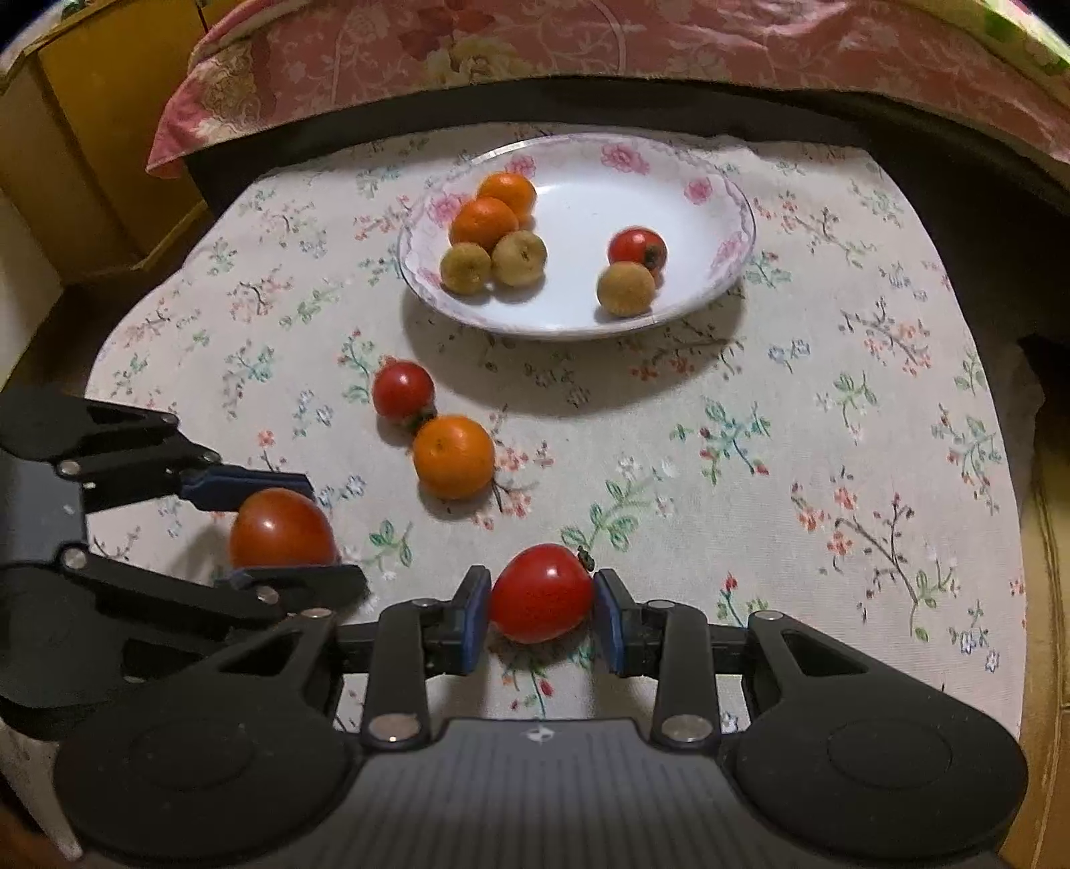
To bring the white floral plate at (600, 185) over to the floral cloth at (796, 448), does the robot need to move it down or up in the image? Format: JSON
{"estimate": "down"}

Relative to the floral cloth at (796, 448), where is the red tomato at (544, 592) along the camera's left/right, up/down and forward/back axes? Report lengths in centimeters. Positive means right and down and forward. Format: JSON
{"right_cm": -10.4, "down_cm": 4.1, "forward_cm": -5.4}

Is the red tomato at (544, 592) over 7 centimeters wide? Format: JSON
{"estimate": false}

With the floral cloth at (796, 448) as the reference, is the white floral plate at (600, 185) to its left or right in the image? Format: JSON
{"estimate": "left"}

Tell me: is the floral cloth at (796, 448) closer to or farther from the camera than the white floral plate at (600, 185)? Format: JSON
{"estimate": "closer"}

